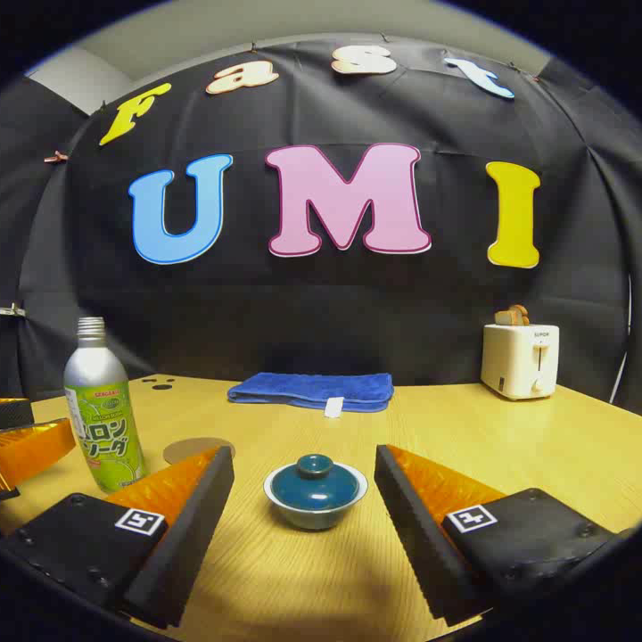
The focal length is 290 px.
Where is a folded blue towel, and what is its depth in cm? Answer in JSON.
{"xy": [314, 390], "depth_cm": 63.0}
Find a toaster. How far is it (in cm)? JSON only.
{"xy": [520, 359], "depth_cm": 44.5}
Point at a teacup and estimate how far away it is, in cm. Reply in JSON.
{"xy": [316, 497], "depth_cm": 17.0}
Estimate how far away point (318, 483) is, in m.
0.181
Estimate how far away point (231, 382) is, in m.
0.797
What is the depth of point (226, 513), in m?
0.208
